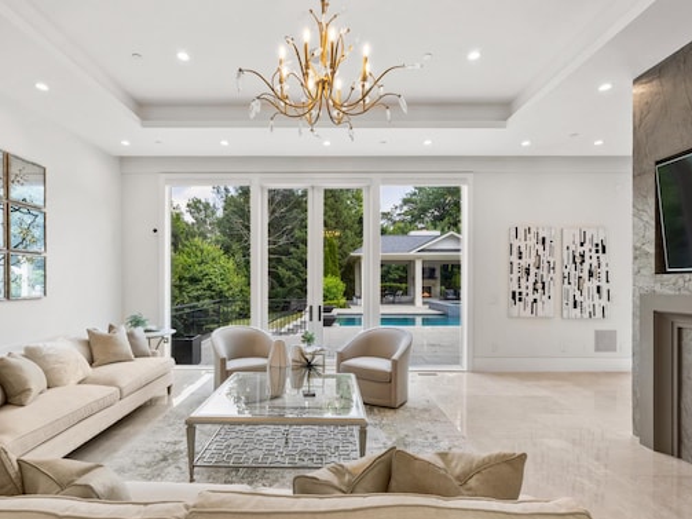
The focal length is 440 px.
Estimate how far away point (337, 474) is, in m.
1.151
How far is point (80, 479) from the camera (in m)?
1.120
